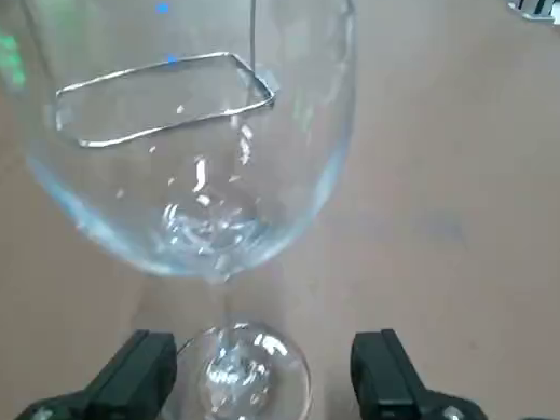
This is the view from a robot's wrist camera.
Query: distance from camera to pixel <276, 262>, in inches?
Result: 10.0 inches
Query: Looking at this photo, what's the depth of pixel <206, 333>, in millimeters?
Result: 217 millimeters
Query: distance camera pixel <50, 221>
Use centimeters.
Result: 28.1 centimeters
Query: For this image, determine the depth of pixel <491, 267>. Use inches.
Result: 9.9 inches
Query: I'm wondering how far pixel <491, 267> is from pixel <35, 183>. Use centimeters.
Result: 32.3 centimeters
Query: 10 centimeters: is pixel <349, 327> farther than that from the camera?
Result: yep
